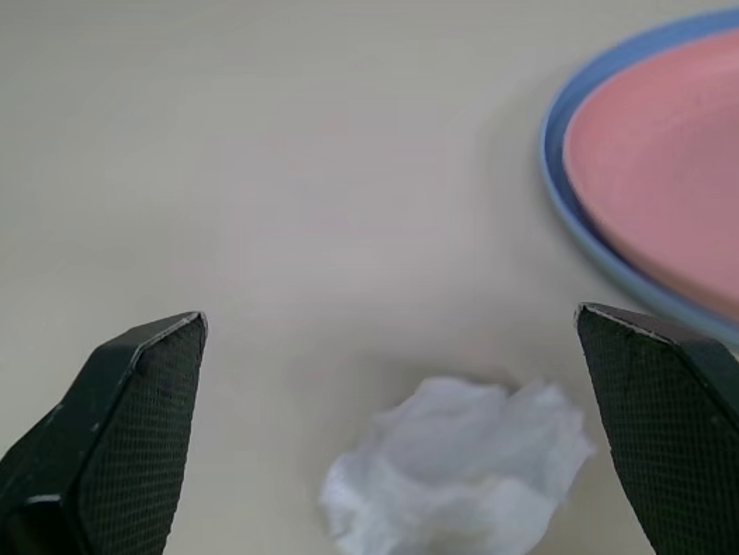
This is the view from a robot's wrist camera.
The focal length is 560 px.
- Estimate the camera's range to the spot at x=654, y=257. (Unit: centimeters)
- 19.5 centimeters.
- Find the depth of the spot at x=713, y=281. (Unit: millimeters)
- 187 millimeters.
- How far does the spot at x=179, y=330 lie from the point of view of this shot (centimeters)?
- 8.6 centimeters.
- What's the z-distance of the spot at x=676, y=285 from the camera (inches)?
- 7.6 inches.
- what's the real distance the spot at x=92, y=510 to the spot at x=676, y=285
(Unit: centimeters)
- 19.2 centimeters.
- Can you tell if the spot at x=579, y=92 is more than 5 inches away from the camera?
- Yes.
